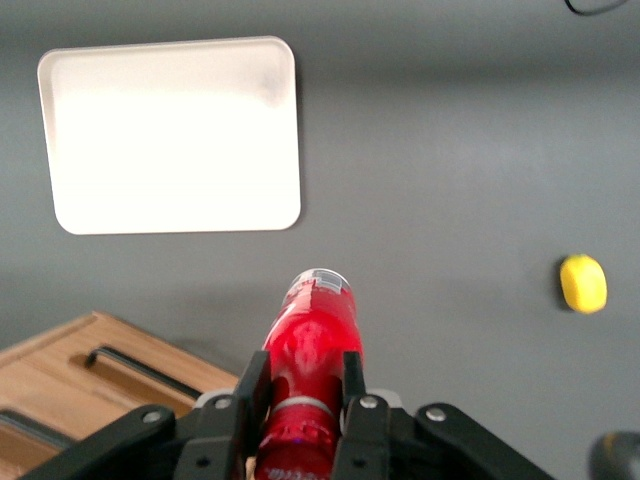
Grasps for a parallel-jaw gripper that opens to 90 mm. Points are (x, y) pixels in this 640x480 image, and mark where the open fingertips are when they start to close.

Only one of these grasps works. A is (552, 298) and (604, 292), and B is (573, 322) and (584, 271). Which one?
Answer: A

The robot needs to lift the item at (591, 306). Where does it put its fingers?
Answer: [[549, 286], [606, 276]]

